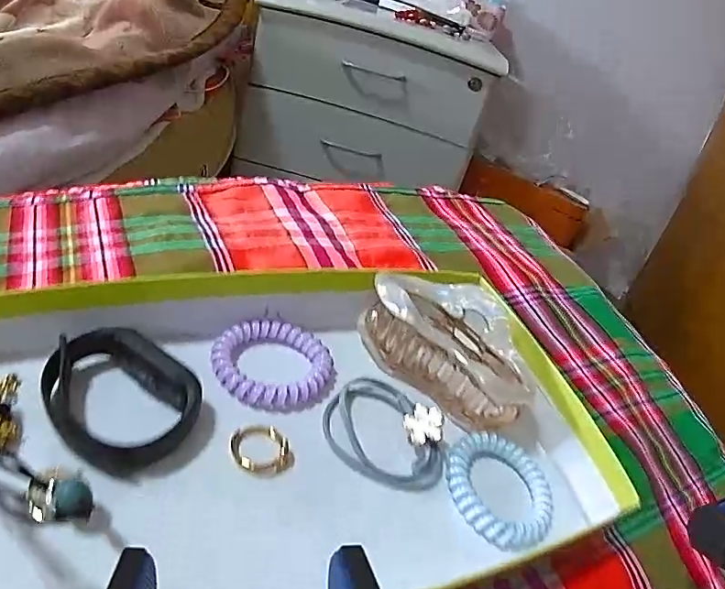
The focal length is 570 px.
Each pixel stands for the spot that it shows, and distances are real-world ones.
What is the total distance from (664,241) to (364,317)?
1324mm

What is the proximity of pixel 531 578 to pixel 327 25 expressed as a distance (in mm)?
819

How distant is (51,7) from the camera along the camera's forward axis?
79.5cm

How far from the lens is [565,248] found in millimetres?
1226

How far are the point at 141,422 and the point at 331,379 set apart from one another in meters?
0.087

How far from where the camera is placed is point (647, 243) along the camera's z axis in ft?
4.514

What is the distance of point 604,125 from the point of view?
125.0 centimetres

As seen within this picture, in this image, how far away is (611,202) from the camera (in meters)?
1.338

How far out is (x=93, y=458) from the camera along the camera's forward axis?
0.173 meters

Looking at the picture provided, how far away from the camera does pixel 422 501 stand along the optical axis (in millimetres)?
212

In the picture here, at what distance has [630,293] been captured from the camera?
4.700 feet

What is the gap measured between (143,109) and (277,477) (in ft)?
1.838

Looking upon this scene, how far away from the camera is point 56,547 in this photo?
0.484ft

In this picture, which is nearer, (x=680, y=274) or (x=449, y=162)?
(x=449, y=162)

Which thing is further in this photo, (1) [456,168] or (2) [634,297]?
(2) [634,297]

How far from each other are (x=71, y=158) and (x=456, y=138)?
1.962ft

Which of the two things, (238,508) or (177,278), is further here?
(177,278)

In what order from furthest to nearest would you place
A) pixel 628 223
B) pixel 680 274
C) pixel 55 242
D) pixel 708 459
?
1. pixel 628 223
2. pixel 680 274
3. pixel 708 459
4. pixel 55 242

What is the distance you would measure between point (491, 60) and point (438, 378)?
0.730 m

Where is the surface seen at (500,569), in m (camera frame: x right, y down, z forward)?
(0.048, 0.085, 0.164)

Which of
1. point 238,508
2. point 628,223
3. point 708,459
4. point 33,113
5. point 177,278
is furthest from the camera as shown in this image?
point 628,223

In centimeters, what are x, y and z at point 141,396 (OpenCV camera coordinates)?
(-8.7, 3.9, 20.9)

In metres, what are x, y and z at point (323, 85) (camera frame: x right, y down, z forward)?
(-0.049, -0.339, 0.870)
